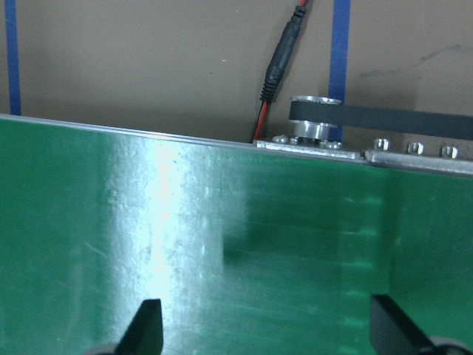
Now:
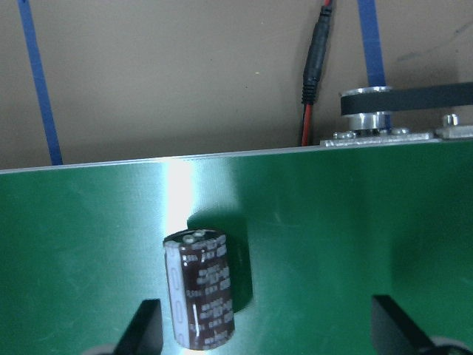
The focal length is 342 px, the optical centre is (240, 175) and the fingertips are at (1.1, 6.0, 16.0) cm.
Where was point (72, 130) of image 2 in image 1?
[35, 82]
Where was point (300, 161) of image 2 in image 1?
[230, 156]
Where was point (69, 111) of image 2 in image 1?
[34, 62]
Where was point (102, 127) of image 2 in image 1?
[64, 85]
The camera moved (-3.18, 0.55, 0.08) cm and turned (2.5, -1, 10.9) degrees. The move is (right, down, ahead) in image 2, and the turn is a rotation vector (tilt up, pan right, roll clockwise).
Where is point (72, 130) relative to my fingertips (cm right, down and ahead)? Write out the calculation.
Match in image 1: (35, 82)
Lens distortion: small
Corrected for the turn = (35, 82) rotated by (-2.5, 1, -10.9) degrees = (32, 138)
Disparity in x = 32 - 72 = -40 px
Pixels from centre = 32 - 240 = -208 px
Depth = (focal length × move right - pixels from centre × move ahead) / disparity = (342 × (-3.18) - (-208) × 0.08) / (-40) = (-1087.56 - (-16.64)) / (-40) = -1070.92 / (-40) = 26.8 cm
Right of the camera = (x - centre x) × depth / focal length = (72 - 240) × 26.8 / 342 = -13.2 cm
Down from the camera = (y - centre y) × depth / focal length = (130 - 175) × 26.8 / 342 = -3.5 cm
From the fingertips = (right, down, depth) - fingertips = (-13.2, -3.5, 26.8) - (1.1, 6.0, 16.0) = (-14.3, -9.5, 10.8) cm
Between the fingers? no
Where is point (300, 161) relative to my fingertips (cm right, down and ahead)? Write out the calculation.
Match in image 1: (230, 156)
Lens distortion: small
Corrected for the turn = (230, 156) rotated by (-2.5, 1, -10.9) degrees = (234, 173)
Disparity in x = 234 - 300 = -66 px
Pixels from centre = 234 - 240 = -6 px
Depth = (focal length × move right - pixels from centre × move ahead) / disparity = (342 × (-3.18) - (-6) × 0.08) / (-66) = (-1087.56 - (-0.48)) / (-66) = -1087.08 / (-66) = 16.5 cm
Right of the camera = (x - centre x) × depth / focal length = (300 - 240) × 16.5 / 342 = 2.9 cm
Down from the camera = (y - centre y) × depth / focal length = (161 - 175) × 16.5 / 342 = -0.7 cm
From the fingertips = (right, down, depth) - fingertips = (2.9, -0.7, 16.5) - (1.1, 6.0, 16.0) = (1.8, -6.7, 0.5) cm
Between the fingers? no
